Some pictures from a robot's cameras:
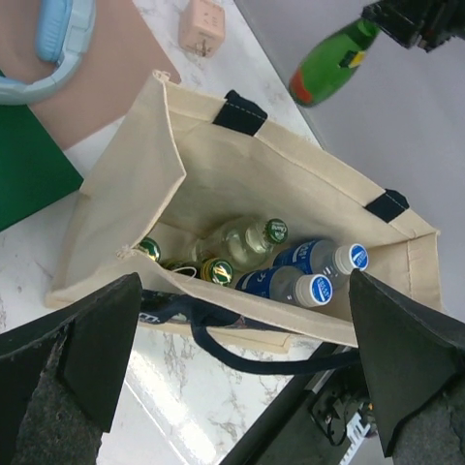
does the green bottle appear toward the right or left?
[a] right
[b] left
[a]
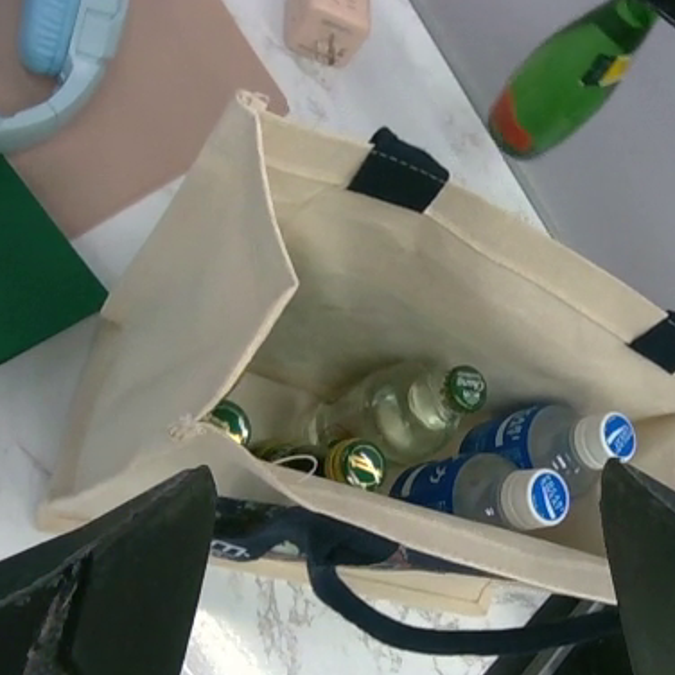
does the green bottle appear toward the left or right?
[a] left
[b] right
[b]
